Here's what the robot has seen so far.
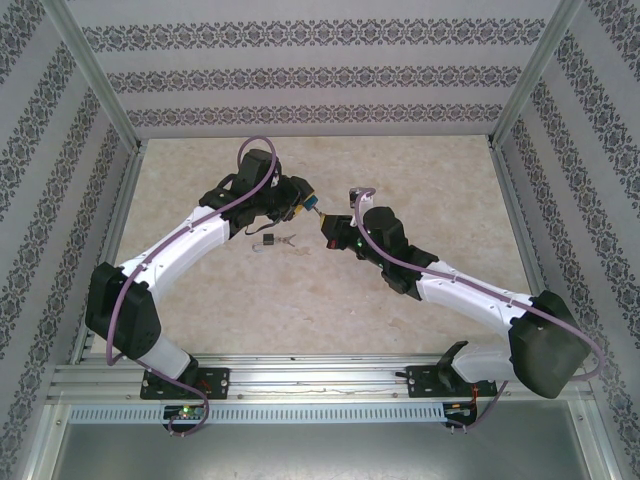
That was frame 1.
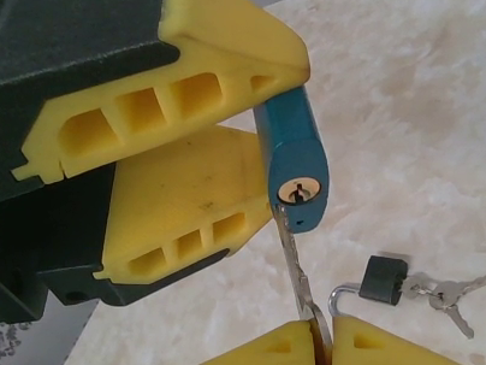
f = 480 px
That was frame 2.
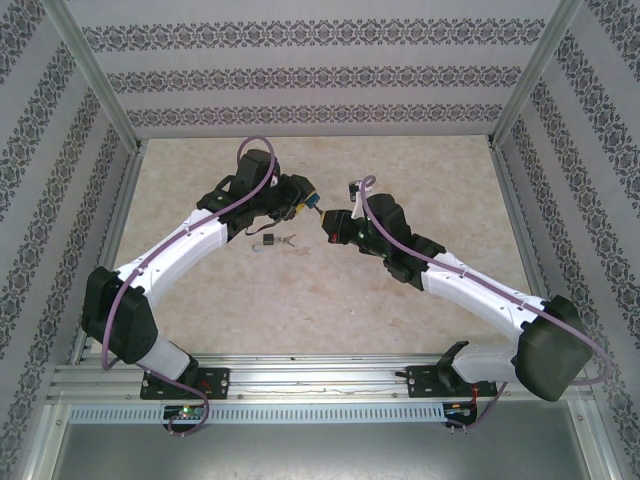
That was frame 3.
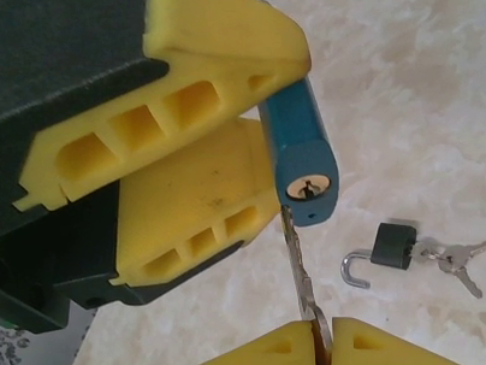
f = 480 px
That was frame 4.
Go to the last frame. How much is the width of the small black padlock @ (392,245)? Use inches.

roughly 1.1 inches

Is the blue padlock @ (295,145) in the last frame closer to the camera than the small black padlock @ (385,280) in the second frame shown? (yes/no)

yes

